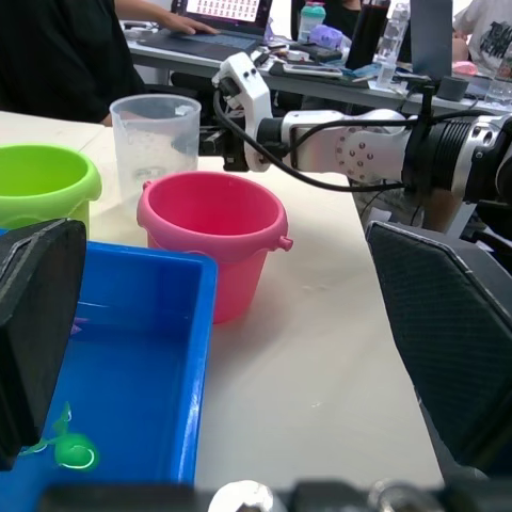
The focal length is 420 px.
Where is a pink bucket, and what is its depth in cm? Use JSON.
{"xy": [220, 216], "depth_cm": 38.1}
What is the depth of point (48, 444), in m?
0.232
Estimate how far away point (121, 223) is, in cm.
45.2
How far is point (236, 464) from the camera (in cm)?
24.4
